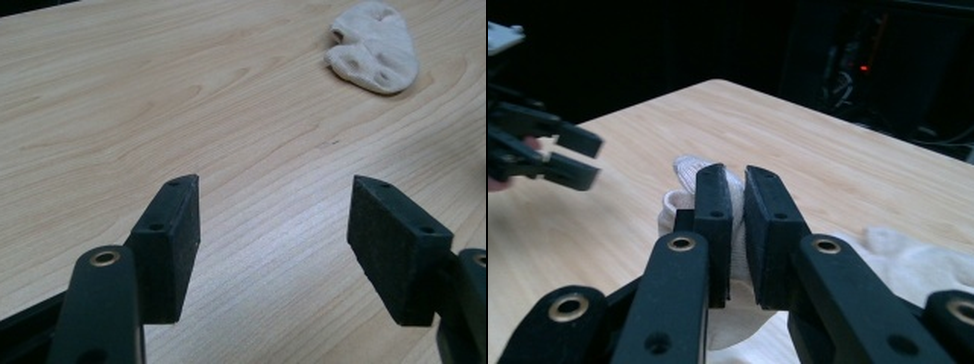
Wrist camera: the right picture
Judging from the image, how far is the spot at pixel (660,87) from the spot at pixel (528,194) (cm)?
114.7
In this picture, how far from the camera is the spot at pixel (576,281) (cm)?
27.5
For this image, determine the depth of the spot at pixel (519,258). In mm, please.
288
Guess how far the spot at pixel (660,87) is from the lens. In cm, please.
142.1
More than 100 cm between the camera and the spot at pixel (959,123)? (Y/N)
Y.
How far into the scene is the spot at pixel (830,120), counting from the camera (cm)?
56.3
